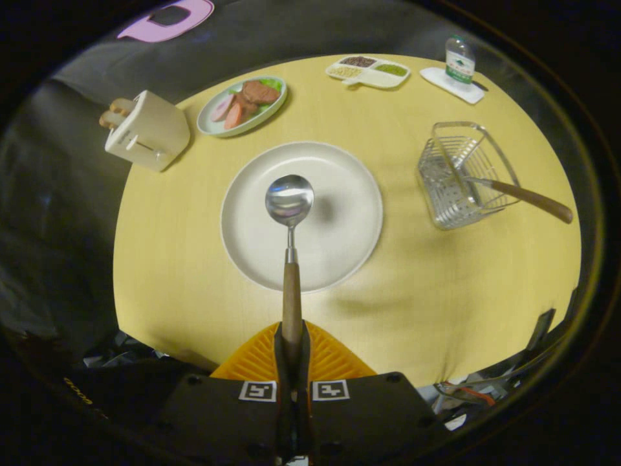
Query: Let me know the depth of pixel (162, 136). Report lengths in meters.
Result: Depth: 0.304 m.
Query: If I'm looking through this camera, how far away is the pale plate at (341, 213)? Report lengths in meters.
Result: Close to 0.255 m.
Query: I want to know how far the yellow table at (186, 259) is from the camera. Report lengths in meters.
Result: It's 0.304 m away.
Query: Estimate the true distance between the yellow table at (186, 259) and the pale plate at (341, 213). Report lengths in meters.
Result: roughly 0.257 m
